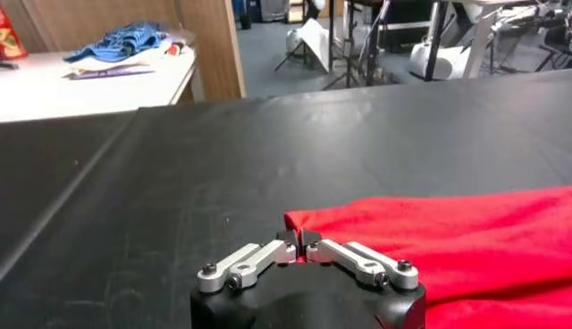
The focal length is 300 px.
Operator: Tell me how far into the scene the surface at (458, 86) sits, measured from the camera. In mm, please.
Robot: It's 508 millimeters away.
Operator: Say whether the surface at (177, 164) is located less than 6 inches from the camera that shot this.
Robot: no
